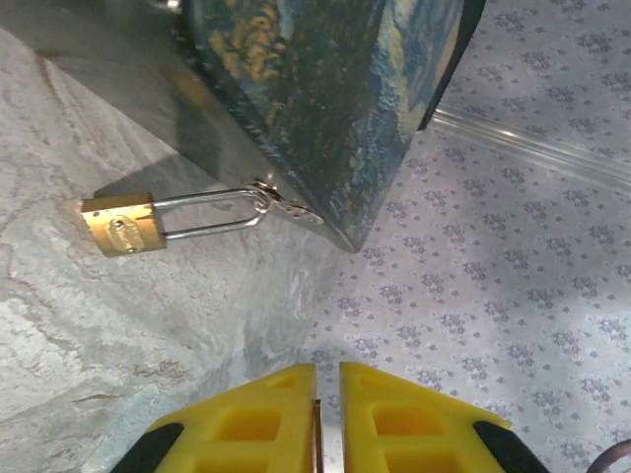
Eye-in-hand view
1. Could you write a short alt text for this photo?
Yellow gripper fingers in front of a dark, painted-looking box with a brass padlock hanging from its metal clasp, beside a floral-patterned surface.
2. Which one is more distant from the lens: the spot at (99,374) or the box at (325,99)?
the spot at (99,374)
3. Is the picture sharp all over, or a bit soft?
It is a bit soft and grainy, though the main objects are still easy to make out.
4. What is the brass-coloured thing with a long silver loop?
It is a padlock.
